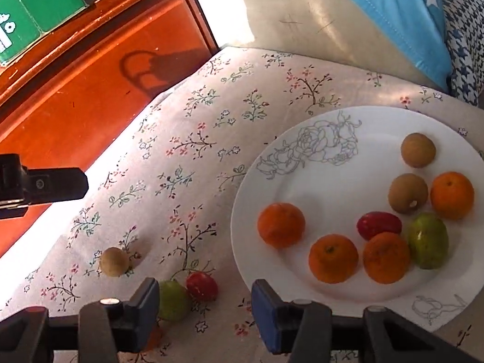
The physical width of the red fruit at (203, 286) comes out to 2.1 cm.
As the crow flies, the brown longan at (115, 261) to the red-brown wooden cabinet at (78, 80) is 23.0 cm.
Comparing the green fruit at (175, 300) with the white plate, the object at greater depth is the white plate.
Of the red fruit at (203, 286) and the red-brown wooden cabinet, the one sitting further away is the red-brown wooden cabinet.
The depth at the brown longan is 28.0 cm.
